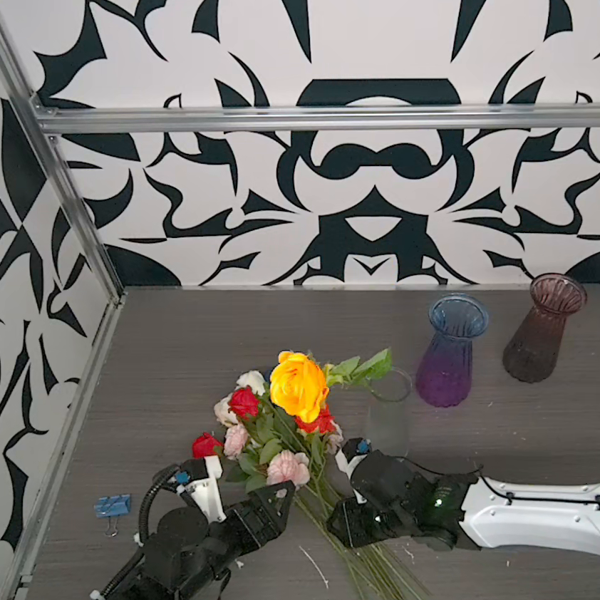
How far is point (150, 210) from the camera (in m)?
1.120
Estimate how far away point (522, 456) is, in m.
0.988
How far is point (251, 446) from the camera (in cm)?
94.1
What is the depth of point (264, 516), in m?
0.702
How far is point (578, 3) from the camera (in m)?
0.836
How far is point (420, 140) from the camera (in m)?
1.021
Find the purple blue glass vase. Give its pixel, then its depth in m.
(457, 320), 0.938 m
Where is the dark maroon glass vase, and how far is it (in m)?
(531, 351), 1.022 m
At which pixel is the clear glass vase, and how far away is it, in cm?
(388, 415), 88.5 cm
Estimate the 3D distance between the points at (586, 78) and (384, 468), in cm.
75.8
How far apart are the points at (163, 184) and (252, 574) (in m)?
0.752
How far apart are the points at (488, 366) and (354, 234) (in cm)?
40.1
